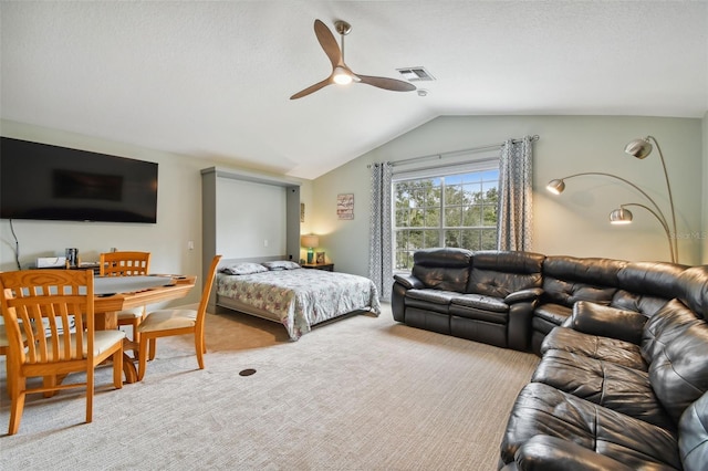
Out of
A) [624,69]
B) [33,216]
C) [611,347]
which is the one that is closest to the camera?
[611,347]

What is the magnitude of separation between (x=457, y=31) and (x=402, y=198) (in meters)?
3.29

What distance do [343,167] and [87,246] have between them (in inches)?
165

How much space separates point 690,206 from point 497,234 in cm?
196

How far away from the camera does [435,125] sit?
5125mm

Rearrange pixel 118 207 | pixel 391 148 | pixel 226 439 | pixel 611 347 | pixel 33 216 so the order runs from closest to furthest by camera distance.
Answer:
pixel 226 439
pixel 611 347
pixel 33 216
pixel 118 207
pixel 391 148

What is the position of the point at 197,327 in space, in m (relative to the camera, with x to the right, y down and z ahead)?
(-1.39, 0.82, 2.71)

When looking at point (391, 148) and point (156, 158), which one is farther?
point (391, 148)

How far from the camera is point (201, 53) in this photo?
2.87 m

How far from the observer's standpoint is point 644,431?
1304mm

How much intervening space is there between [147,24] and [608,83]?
4132 mm

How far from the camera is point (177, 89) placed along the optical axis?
10.8ft

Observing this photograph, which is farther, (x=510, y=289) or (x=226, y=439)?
(x=510, y=289)

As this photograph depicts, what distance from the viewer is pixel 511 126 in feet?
14.4

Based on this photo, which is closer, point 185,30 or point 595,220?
point 185,30

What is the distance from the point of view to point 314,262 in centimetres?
611

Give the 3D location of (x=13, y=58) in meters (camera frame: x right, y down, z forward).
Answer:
(-2.91, -1.52, 2.61)

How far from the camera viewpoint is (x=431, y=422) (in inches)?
79.3

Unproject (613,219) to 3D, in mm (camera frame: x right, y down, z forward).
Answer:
(2686, -166, 3152)

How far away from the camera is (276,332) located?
3.80 m

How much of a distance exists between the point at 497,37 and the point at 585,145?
227cm

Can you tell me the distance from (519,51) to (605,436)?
2.84 m

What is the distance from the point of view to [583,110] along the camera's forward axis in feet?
12.1
